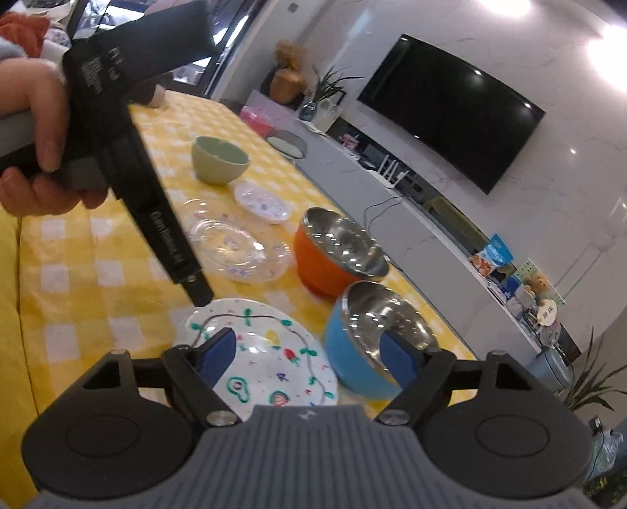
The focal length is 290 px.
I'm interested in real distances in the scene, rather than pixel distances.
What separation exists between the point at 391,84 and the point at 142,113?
1800 millimetres

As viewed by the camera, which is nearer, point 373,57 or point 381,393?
point 381,393

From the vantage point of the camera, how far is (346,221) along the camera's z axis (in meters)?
0.393

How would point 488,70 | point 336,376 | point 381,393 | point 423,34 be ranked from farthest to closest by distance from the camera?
point 423,34
point 488,70
point 336,376
point 381,393

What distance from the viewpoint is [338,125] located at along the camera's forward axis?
214.3 centimetres

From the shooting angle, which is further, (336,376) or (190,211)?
(190,211)

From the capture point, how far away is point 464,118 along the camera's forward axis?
1.440 metres

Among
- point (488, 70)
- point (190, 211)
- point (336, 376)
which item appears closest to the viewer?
point (336, 376)

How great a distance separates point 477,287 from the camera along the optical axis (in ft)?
4.536

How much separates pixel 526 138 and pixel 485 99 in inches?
13.63

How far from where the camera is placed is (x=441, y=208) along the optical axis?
1.712 metres

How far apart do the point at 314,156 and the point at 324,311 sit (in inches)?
73.36

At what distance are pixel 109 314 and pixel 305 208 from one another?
1.341 ft

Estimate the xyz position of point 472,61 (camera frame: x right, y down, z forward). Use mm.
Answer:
(1072, -1343, 1371)

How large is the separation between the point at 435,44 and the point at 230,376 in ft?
7.532

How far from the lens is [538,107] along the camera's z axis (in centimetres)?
111.7

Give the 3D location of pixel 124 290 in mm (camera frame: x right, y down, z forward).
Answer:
(-157, 22, 213)

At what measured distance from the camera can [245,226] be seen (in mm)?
379

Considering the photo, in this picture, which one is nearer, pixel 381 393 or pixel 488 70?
pixel 381 393

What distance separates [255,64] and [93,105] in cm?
293.1

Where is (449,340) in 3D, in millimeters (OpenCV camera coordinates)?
(242, 134, 460)

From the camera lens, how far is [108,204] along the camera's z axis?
268mm

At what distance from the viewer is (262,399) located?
208mm
